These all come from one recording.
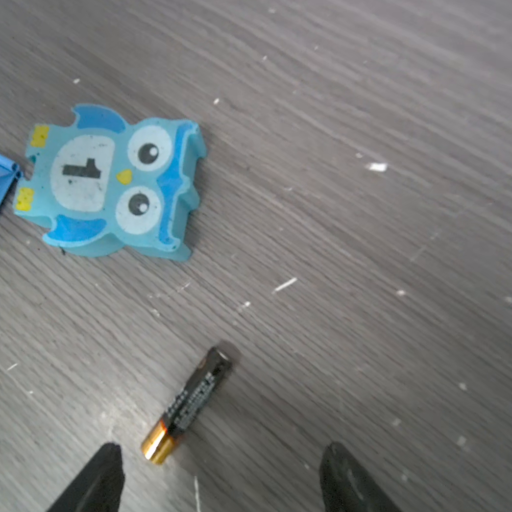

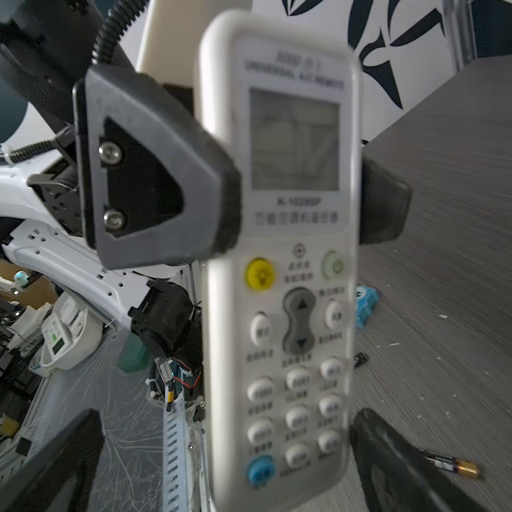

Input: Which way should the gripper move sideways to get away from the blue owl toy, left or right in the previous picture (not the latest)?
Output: right
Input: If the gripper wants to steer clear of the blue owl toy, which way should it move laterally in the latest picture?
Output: left
